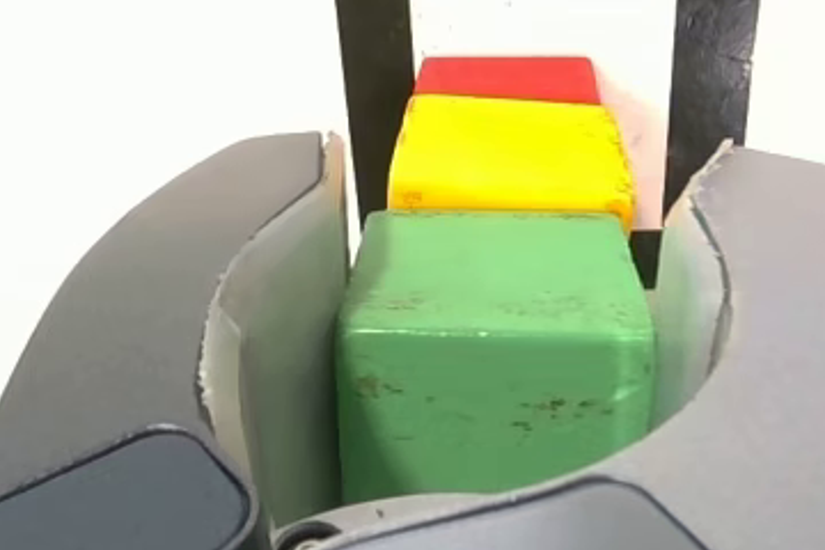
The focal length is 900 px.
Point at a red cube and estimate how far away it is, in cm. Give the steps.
Position in the image: (564, 79)
Endpoints: (421, 72), (595, 81)
Size in pixels = sqrt((595 - 421)**2 + (81 - 72)**2) = 174 px
Real size ~ 3.9 cm
Depth = focal length * real size / size in pixels = 900 * 3.9 / 174 = 20.2 cm
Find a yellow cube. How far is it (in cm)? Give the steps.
Position in the image: (468, 152)
Endpoints: (397, 147), (627, 170)
Size in pixels = sqrt((627 - 397)**2 + (170 - 147)**2) = 231 px
Real size ~ 3.8 cm
Depth = focal length * real size / size in pixels = 900 * 3.8 / 231 = 14.8 cm
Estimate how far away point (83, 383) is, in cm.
8.1
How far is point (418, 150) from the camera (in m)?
0.153
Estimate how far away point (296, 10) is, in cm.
21.9
